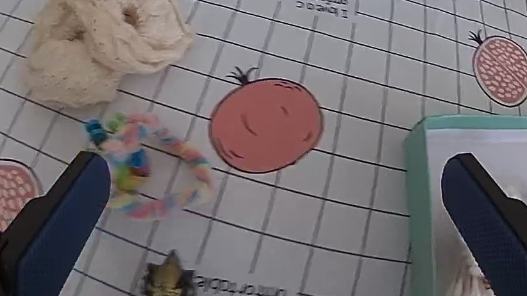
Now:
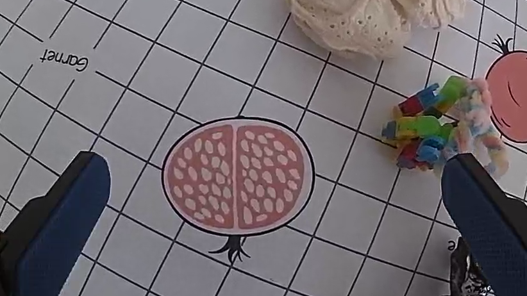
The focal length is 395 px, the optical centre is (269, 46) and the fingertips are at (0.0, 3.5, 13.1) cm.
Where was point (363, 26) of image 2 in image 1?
[55, 79]
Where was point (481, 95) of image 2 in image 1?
[131, 126]
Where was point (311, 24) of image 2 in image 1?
[29, 83]
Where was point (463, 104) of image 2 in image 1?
[110, 136]
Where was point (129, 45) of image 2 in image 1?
out of view
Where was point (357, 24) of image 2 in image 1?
[51, 78]
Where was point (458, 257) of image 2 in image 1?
[145, 282]
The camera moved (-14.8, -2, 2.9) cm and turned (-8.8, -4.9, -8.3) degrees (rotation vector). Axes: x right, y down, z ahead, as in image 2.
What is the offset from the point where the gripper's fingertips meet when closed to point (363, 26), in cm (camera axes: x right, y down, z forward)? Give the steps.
In image 1: (55, 79)
Lens distortion: too large to triangulate
Depth: about 18.1 cm
Right of the camera = (x - centre x) * depth / focal length = (363 - 269) * 18.1 / 395 = 4.3 cm
Down from the camera = (y - centre y) * depth / focal length = (26 - 46) * 18.1 / 395 = -0.9 cm
Offset = (right, down, depth) - fingertips = (4.3, -0.9, 18.1) - (0.0, 3.5, 13.1) = (4.3, -4.4, 5.0) cm
Would closing now pinch that exact spot? no
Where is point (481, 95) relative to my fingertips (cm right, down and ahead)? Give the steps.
In image 1: (131, 126)
Lens distortion: too large to triangulate
Depth: about 15.4 cm
Right of the camera: about 9.2 cm
Down from the camera: about 2.1 cm
Offset = (right, down, depth) - fingertips = (9.2, 2.1, 15.4) - (0.0, 3.5, 13.1) = (9.2, -1.4, 2.3) cm
Would closing now pinch that exact spot? no
